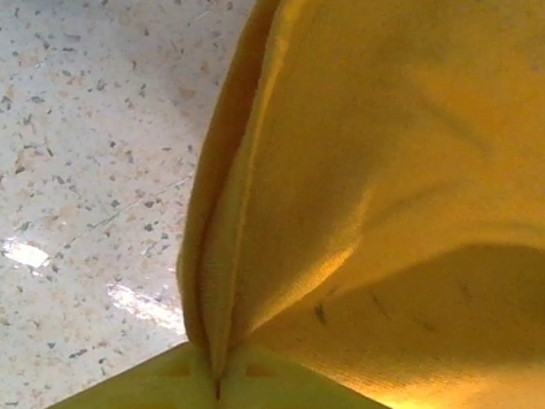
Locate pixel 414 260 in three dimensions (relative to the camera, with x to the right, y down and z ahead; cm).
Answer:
(4.2, 1.7, 16.3)

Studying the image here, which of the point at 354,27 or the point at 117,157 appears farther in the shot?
the point at 117,157

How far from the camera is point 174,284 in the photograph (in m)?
0.183

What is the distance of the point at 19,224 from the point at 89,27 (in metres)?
0.070

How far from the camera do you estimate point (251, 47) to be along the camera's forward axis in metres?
0.137

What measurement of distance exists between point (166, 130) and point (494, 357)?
0.123 meters

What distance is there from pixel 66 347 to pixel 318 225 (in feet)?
0.344

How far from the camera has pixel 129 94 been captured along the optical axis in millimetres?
164

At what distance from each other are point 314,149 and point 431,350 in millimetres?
71

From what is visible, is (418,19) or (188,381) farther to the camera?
(418,19)

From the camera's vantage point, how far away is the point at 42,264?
0.573 ft

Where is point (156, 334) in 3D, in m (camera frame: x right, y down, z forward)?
(-0.042, 0.047, 0.187)

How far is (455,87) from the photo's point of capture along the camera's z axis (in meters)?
0.152

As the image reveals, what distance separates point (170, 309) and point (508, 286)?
0.110 meters

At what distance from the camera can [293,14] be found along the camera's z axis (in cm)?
13.3

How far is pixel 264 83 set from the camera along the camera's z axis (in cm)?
13.3

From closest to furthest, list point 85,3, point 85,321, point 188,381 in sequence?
point 188,381, point 85,3, point 85,321

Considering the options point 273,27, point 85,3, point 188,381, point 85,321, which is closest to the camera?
point 188,381

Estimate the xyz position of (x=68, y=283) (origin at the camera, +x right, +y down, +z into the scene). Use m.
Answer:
(-0.072, 0.028, 0.178)

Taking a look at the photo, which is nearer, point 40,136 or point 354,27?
point 354,27

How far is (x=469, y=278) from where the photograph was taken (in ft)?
0.547

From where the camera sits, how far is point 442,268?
16.5 centimetres
